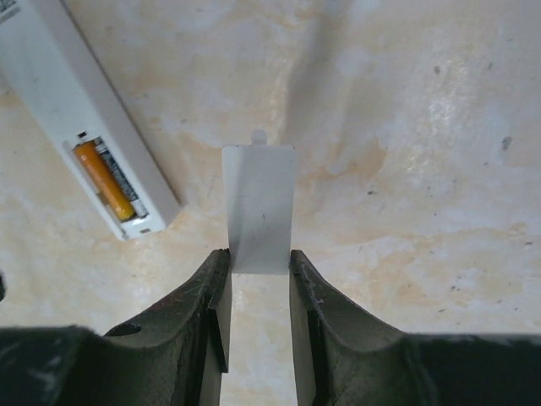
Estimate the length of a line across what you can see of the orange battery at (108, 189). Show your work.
Physical span ≈ 4.4 cm
Opposite edges: (82, 145), (127, 219)
Span in the image = √((127 − 82)² + (219 − 145)²) = 87 px
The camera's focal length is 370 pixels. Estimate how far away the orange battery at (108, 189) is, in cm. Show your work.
Distance = focal length × physical span ÷ span in the image = 370 × 4.4 ÷ 87 = 18.7 cm
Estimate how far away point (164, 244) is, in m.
0.23
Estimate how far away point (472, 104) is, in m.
0.15
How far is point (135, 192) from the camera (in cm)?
18.4
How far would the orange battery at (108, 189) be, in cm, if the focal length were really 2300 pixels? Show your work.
Distance = focal length × physical span ÷ span in the image = 2300 × 4.4 ÷ 87 = 116.3 cm
